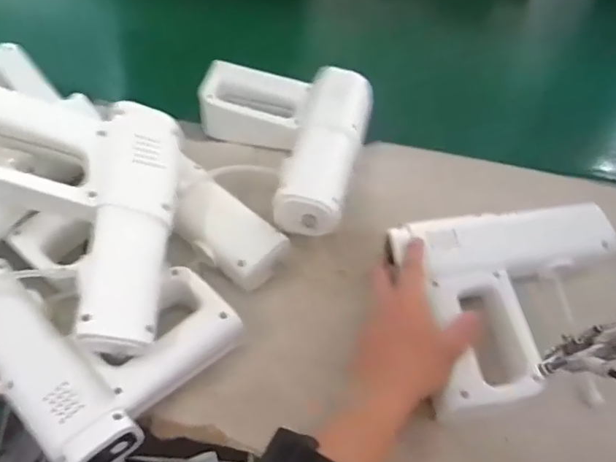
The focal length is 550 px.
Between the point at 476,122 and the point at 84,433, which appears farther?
the point at 476,122

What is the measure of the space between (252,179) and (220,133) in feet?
0.354

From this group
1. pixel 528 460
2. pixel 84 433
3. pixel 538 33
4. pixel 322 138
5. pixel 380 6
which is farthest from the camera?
pixel 380 6

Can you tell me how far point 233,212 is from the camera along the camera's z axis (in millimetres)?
521

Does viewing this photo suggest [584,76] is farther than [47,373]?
Yes

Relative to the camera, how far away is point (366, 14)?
1113 millimetres

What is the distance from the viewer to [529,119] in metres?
1.090

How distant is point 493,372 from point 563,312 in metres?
0.092

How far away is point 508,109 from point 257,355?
821mm

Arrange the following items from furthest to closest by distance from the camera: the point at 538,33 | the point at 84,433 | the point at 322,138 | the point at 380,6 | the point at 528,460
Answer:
the point at 380,6 → the point at 538,33 → the point at 322,138 → the point at 528,460 → the point at 84,433

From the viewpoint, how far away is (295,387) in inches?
19.18

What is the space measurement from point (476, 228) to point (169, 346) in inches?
11.80

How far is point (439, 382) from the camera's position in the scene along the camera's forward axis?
481mm

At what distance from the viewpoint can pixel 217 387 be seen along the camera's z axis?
47.8 cm

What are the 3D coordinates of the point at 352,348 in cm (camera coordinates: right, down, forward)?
(3.8, 10.7, 49.4)

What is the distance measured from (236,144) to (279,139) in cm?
5.1

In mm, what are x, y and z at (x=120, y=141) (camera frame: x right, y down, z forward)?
(-164, -77, 466)

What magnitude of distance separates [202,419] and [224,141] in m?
0.313

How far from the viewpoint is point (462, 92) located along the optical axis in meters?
1.133

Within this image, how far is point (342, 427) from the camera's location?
48.2 cm

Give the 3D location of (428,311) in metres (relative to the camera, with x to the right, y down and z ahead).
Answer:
(0.103, 0.072, 0.490)

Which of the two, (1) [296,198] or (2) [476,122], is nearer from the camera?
(1) [296,198]

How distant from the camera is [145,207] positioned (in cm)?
45.2
